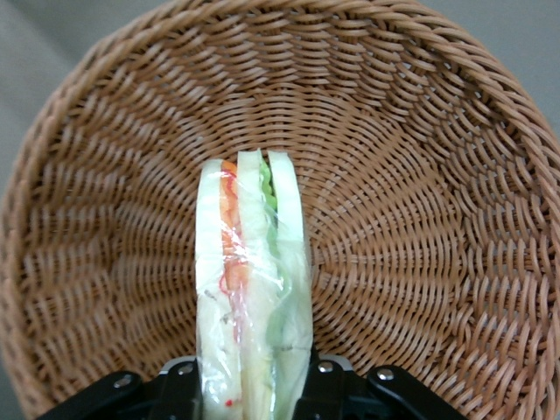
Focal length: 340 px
[request] The basket at <420, 175> — depth? Roughly is fine. Tell me briefly.
[reply] It's roughly 21 centimeters from the lens.
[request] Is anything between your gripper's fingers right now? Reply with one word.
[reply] Yes
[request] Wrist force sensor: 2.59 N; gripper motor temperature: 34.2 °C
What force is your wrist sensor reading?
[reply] My wrist force sensor reads 2.59 N.
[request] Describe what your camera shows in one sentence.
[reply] A black gripper holds a plastic-wrapped white-bread sandwich with red and green fillings over a round brown wicker basket on a grey surface.
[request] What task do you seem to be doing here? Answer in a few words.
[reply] Moving a wrapped sandwich into or out of a basket.
